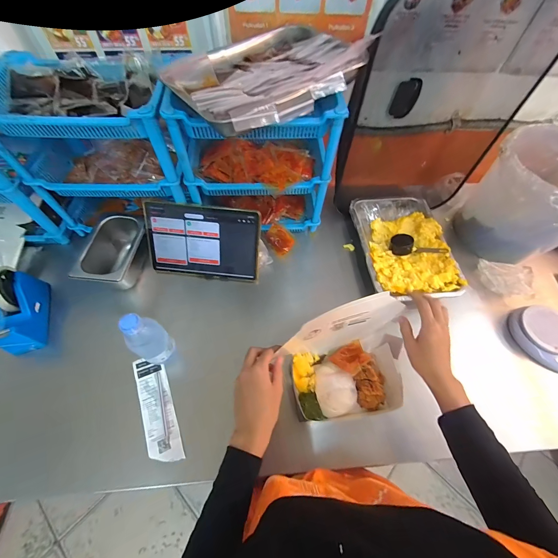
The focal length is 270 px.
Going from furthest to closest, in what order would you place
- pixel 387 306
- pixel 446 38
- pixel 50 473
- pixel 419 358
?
1. pixel 50 473
2. pixel 446 38
3. pixel 387 306
4. pixel 419 358

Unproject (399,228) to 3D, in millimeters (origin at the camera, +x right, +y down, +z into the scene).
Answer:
(315, -132, 696)

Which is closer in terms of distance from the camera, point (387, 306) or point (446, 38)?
point (387, 306)

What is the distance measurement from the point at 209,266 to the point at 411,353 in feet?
1.492

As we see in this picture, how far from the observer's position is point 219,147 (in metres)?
0.618

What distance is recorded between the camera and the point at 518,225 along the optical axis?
585mm

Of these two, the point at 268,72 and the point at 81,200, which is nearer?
the point at 268,72

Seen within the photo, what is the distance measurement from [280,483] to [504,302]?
0.653 m

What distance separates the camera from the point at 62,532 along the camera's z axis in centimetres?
102.4

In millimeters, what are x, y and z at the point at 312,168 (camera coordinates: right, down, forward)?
(76, -253, 612)

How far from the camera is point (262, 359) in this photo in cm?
40.6

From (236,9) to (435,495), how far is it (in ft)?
5.522

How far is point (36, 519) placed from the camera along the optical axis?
1.024 metres

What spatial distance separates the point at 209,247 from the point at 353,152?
0.558m

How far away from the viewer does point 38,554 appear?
1.002 metres

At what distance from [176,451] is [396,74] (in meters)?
0.896

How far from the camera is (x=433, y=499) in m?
1.087

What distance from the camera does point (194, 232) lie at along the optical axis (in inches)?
23.45

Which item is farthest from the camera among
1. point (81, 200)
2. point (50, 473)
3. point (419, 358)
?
point (50, 473)

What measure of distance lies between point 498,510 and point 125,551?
1275 mm

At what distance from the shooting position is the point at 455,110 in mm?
686

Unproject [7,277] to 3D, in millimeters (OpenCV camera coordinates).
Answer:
(-543, -3, 536)
